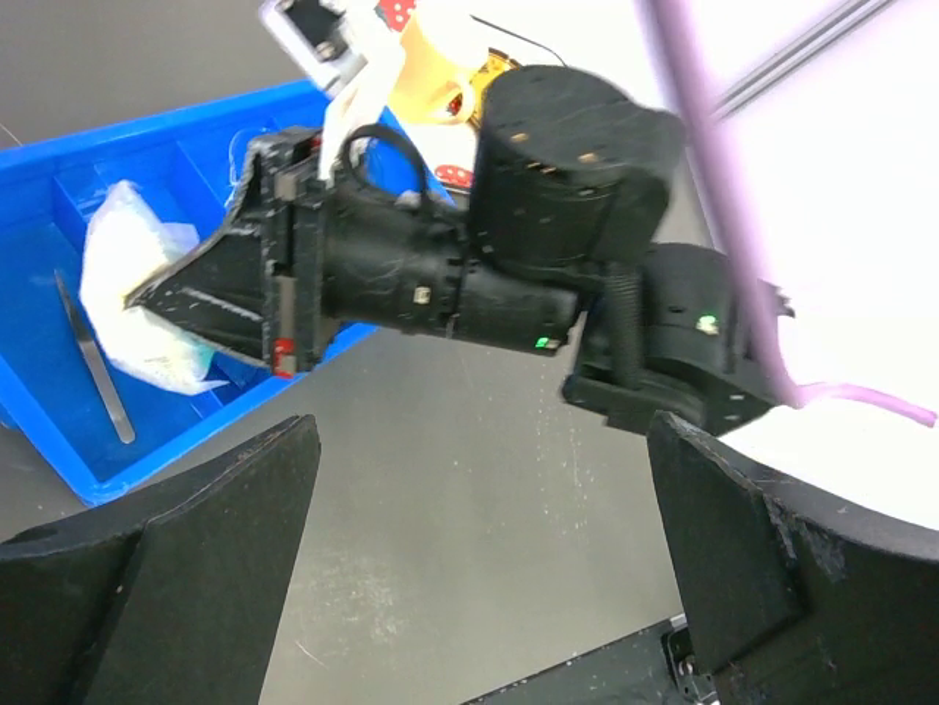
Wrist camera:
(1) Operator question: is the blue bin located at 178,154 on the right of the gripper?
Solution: No.
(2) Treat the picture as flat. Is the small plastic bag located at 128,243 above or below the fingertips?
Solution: Above.
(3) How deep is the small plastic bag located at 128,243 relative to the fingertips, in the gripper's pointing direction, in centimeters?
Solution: 11.6 cm.
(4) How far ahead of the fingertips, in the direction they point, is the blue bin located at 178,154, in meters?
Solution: 0.292 m.
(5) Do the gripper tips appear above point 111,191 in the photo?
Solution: No.
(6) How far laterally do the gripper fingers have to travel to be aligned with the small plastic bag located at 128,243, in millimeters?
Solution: Left 156 mm.
